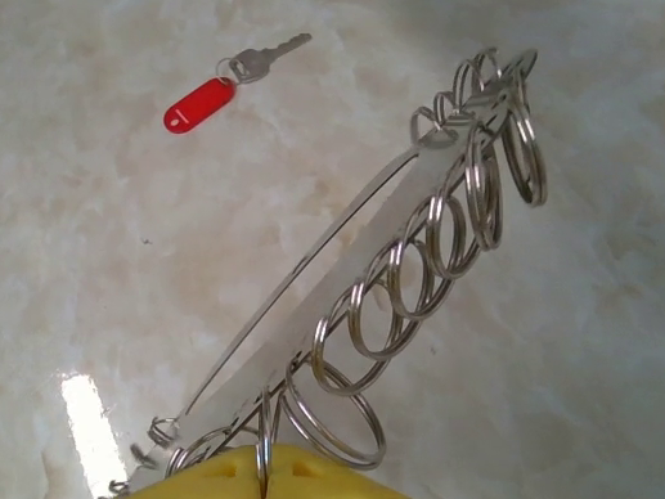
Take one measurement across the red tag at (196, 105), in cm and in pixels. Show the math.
Actual size ≈ 4.8 cm
Opposite edges: (166, 128), (230, 82)
Size in the image = √((230 - 166)² + (128 - 82)²) = 79 px
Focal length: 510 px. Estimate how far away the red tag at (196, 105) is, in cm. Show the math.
Depth = focal length · actual size / size in the image = 510 · 4.8 / 79 = 31.0 cm
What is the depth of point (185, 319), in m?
0.262
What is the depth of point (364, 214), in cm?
26.5
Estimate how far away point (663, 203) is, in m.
0.238
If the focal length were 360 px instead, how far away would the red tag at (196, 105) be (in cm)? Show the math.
Depth = focal length · actual size / size in the image = 360 · 4.8 / 79 = 21.9 cm
